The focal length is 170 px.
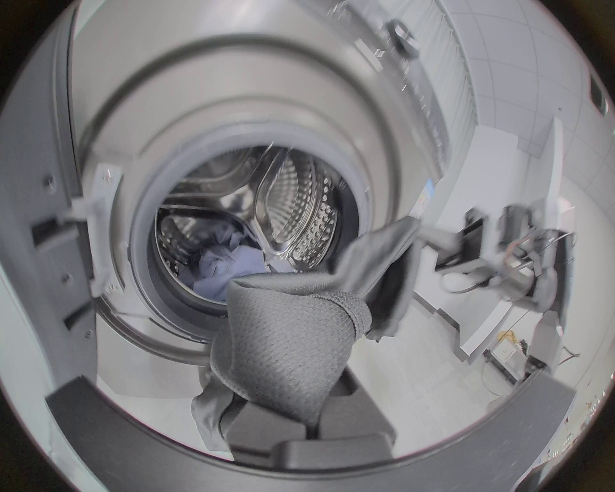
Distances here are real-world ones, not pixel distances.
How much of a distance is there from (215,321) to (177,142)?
0.27 metres

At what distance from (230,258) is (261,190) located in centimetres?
19.2

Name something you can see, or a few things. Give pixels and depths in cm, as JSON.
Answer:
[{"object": "drum", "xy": [294, 199], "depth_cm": 51.1}]

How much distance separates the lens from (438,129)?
0.20 meters

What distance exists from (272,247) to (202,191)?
0.28 metres

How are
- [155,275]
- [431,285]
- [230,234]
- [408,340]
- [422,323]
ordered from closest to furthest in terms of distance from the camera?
1. [155,275]
2. [230,234]
3. [408,340]
4. [422,323]
5. [431,285]

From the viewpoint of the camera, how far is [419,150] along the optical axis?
21.0cm

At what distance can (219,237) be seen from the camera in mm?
471

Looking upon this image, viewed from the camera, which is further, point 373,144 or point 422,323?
point 422,323

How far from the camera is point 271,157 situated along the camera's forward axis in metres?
0.39

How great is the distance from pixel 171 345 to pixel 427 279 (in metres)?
2.63

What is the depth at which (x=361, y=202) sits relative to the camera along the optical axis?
0.708 ft

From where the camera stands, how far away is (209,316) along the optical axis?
0.25 m

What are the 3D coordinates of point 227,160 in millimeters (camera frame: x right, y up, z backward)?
(-190, 203, -348)

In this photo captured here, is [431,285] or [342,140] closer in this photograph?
[342,140]

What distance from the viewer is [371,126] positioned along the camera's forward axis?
166 millimetres

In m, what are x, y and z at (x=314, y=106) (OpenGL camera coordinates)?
(0.007, 0.134, -0.132)

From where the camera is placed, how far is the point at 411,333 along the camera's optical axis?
120.3 centimetres
